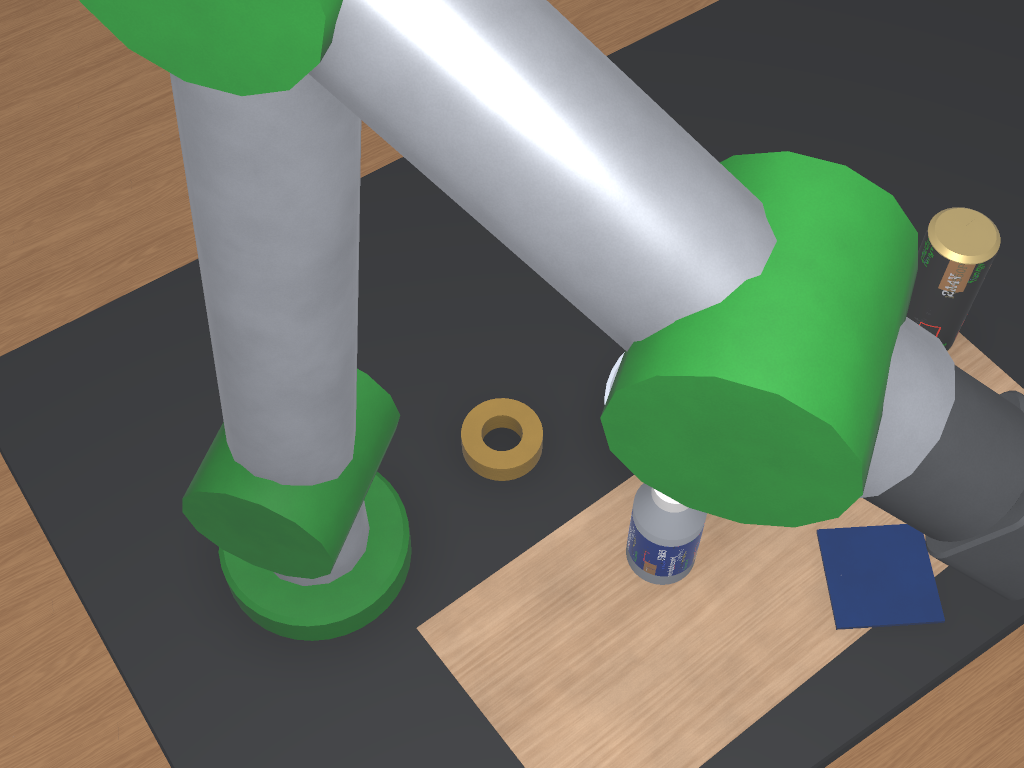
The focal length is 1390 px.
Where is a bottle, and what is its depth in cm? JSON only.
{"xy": [662, 537], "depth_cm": 96.2}
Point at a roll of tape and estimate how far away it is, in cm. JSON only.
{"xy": [502, 418], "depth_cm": 108.5}
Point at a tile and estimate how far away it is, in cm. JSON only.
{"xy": [879, 576], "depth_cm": 102.5}
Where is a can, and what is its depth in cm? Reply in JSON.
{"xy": [951, 270], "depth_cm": 103.0}
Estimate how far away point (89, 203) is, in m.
2.377
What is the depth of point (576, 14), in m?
2.619
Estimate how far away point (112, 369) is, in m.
1.126
